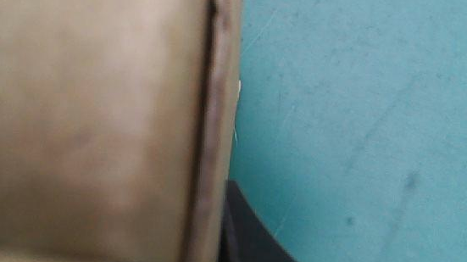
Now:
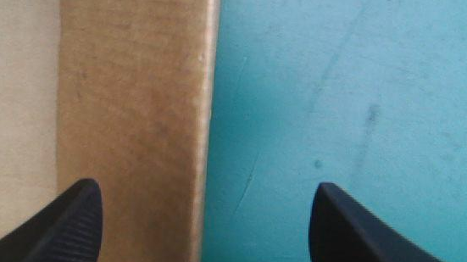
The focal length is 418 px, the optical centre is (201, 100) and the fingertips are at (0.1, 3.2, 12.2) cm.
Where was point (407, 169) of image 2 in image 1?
[443, 243]
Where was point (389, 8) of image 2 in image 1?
[438, 84]
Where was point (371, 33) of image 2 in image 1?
[418, 104]
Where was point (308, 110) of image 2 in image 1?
[348, 166]
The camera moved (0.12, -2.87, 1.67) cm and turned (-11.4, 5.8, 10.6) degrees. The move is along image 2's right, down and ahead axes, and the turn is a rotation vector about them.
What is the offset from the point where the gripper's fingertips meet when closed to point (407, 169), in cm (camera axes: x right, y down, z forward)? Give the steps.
Same point in image 1: (443, 243)
Lens distortion: small
With the camera's turn undone = (443, 243) rotated by (11.4, -5.8, -10.6) degrees = (395, 112)
Disparity in y = 112 - 169 = -57 px
Pixels from centre = 112 - 100 = 12 px
Depth = (focal length · move down - pixels from centre · move ahead) / disparity = (418 · (-2.87) - 12 · 1.67) / (-57) = (-1199.66 - 20.04) / (-57) = -1219.7 / (-57) = 21.4 cm
Right of the camera = (x - centre x) · depth / focal length = (407 - 201) · 21.4 / 418 = 10.5 cm
Down from the camera = (y - centre y) · depth / focal length = (169 - 100) · 21.4 / 418 = 3.5 cm
Offset = (right, down, depth) - fingertips = (10.5, 3.5, 21.4) - (0.1, 3.2, 12.2) = (10.4, 0.3, 9.2) cm
Would the fingertips close on that exact spot? no
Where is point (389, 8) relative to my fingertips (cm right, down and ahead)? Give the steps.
Same point in image 1: (438, 84)
Lens distortion: small
With the camera's turn undone = (438, 84) rotated by (11.4, -5.8, -10.6) degrees = (378, -37)
Disparity in y = -37 - 8 = -45 px
Pixels from centre = -37 - 100 = -137 px
Depth = (focal length · move down - pixels from centre · move ahead) / disparity = (418 · (-2.87) - (-137) · 1.67) / (-45) = (-1199.66 - (-228.79)) / (-45) = -970.87 / (-45) = 21.6 cm
Right of the camera = (x - centre x) · depth / focal length = (389 - 201) · 21.6 / 418 = 9.7 cm
Down from the camera = (y - centre y) · depth / focal length = (8 - 100) · 21.6 / 418 = -4.8 cm
Offset = (right, down, depth) - fingertips = (9.7, -4.8, 21.6) - (0.1, 3.2, 12.2) = (9.6, -8.0, 9.4) cm
Would the fingertips close on that exact spot? no
